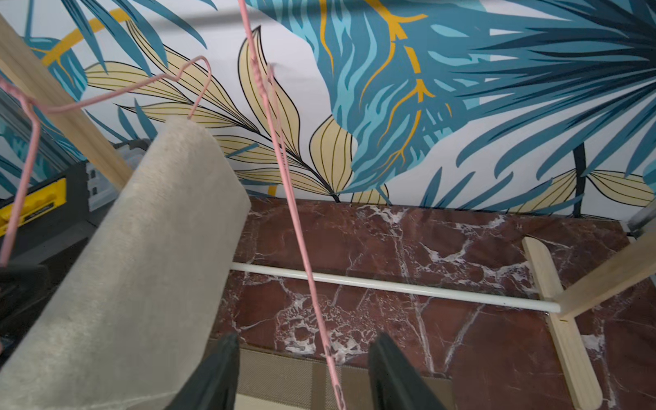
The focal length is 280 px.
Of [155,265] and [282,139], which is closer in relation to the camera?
[155,265]

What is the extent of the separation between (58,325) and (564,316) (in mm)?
588

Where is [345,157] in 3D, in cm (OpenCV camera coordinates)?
(3.0, -8.4, 52.1)

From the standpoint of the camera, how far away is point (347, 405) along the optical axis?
40.3cm

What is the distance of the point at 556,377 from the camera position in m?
0.410

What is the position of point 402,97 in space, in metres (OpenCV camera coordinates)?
(0.111, -0.152, 0.422)

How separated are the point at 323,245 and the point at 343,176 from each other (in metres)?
0.134

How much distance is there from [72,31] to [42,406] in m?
0.487

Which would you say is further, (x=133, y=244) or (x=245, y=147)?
(x=245, y=147)

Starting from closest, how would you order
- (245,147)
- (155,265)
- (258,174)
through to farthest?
(155,265) < (245,147) < (258,174)

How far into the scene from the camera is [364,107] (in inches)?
17.35

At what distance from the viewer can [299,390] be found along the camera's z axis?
1.350 ft

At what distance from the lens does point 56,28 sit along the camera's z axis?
385 mm

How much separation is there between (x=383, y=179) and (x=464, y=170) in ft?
0.458

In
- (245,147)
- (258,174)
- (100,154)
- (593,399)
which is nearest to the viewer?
(100,154)

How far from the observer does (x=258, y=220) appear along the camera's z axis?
1.947ft

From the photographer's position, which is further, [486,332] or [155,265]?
[486,332]

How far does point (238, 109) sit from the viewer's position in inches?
18.39

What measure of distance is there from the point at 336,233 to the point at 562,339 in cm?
35.7

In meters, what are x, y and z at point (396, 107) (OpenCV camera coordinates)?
(0.105, -0.142, 0.435)

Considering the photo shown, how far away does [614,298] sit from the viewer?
1.512 ft

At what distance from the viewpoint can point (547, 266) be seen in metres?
0.482

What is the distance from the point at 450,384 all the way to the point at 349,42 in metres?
0.459
